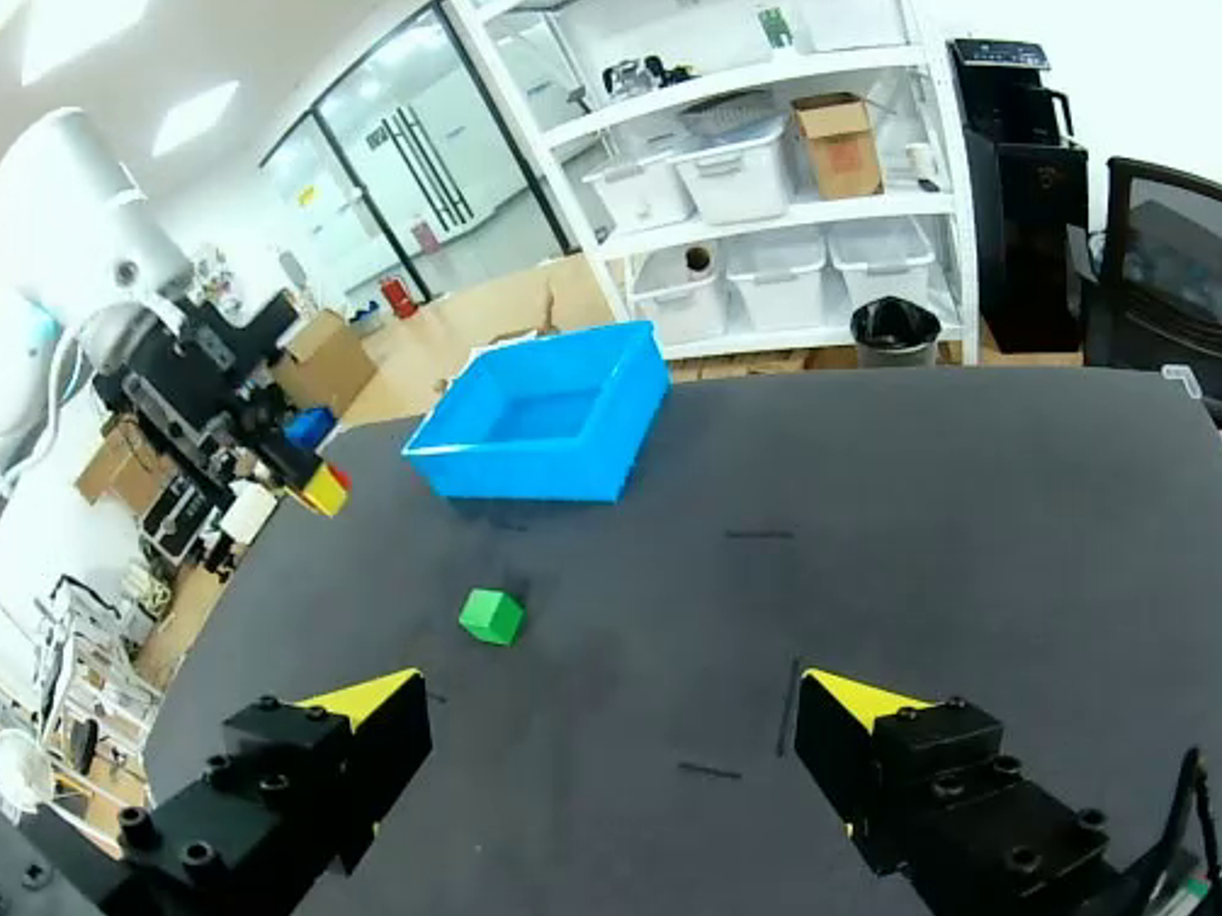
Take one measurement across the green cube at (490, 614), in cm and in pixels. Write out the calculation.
Real span ≈ 4.5 cm
Edges: (465, 602), (520, 630)
Apparent span = √((520 − 465)² + (630 − 602)²) = 62 px
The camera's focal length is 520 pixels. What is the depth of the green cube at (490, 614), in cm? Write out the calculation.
Distance from the camera = focal length × real span ÷ apparent span = 520 × 4.5 ÷ 62 = 37.7 cm
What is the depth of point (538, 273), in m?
3.192
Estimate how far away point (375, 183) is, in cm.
314.0
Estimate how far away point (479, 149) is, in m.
2.877
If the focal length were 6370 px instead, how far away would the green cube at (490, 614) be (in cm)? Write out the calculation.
Distance from the camera = focal length × real span ÷ apparent span = 6370 × 4.5 ÷ 62 = 462.3 cm
